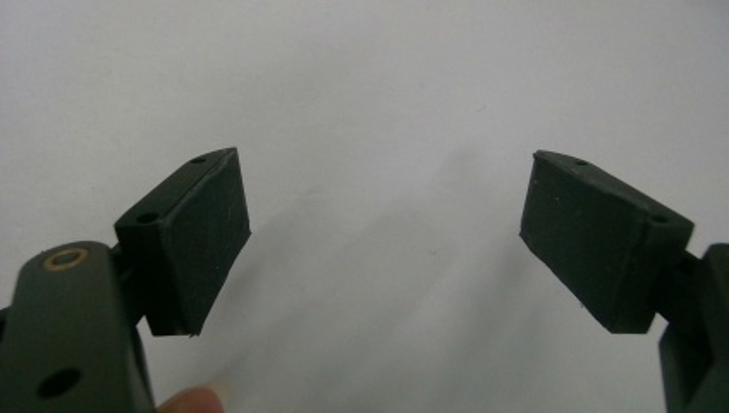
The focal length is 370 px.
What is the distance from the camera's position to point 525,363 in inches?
4.30

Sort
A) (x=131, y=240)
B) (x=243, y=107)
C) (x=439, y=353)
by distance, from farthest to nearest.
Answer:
(x=243, y=107), (x=439, y=353), (x=131, y=240)

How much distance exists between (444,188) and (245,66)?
8.5 cm

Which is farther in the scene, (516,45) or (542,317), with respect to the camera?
(516,45)

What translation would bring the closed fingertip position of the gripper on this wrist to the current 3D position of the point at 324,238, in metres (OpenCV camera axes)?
(-0.017, 0.015, 0.009)

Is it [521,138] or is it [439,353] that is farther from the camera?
[521,138]

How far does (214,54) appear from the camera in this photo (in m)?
0.137

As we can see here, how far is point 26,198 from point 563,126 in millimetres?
182

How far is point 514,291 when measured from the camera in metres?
0.117

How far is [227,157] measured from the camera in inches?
3.48

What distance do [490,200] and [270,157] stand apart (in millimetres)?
76

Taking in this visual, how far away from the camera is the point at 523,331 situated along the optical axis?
0.369 feet

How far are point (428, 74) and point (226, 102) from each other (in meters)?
0.076

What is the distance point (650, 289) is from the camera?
70 mm

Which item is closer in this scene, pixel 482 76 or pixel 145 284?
pixel 145 284

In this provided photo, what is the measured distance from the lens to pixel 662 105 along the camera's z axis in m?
0.148

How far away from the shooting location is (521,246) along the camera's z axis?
122 millimetres

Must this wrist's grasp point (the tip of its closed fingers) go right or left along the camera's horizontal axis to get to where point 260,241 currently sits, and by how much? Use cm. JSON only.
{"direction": "left", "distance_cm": 3.7}

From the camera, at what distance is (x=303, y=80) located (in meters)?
0.137

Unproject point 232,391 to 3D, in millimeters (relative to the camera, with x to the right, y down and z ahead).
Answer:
(-36, 50, 100)

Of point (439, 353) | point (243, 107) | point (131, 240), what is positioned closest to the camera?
point (131, 240)

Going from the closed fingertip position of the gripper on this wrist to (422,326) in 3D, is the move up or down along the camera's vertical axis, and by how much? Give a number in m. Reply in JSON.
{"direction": "down", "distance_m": 0.040}

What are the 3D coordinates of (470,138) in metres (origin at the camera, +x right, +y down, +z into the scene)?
(0.038, -0.025, 0.134)

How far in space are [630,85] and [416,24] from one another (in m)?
0.090

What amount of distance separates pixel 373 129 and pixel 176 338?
89mm

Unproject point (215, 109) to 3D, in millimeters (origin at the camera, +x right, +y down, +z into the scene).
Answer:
(-52, -34, 129)

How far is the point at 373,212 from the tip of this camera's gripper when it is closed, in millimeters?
15
